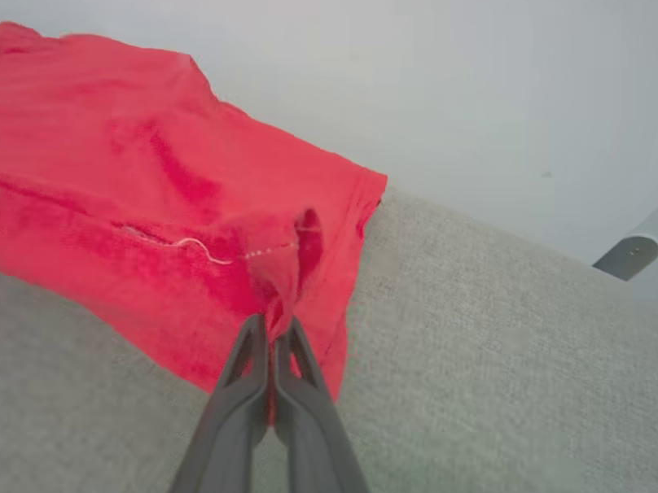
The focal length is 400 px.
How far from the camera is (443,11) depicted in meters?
0.374

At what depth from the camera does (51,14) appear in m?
0.470

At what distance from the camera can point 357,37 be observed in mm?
407

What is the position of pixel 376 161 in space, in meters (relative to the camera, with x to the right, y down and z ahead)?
(0.055, -0.100, 0.495)

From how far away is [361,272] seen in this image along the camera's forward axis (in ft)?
0.765

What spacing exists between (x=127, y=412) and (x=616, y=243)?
20.64 inches

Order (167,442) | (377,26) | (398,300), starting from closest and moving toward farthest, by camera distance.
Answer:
1. (167,442)
2. (398,300)
3. (377,26)

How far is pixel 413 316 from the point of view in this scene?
0.222 metres

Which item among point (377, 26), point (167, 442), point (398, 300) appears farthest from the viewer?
point (377, 26)

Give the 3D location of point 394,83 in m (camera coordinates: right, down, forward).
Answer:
(0.065, -0.166, 0.428)

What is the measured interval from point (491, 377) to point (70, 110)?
0.315 m

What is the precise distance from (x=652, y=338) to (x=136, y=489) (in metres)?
0.295

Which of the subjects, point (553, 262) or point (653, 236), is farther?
point (653, 236)

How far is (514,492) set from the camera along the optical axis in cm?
17.8

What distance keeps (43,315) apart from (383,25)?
376mm

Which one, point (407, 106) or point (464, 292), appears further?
point (407, 106)

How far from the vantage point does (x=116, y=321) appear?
16.5 cm

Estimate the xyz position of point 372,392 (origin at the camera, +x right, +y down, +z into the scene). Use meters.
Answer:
(0.019, 0.067, 0.188)

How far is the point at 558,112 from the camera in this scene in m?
0.407

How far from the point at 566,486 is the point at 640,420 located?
0.067 m

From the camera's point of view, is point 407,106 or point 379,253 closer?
point 379,253

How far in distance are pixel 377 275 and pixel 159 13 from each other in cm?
41.0

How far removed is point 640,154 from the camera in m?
0.413
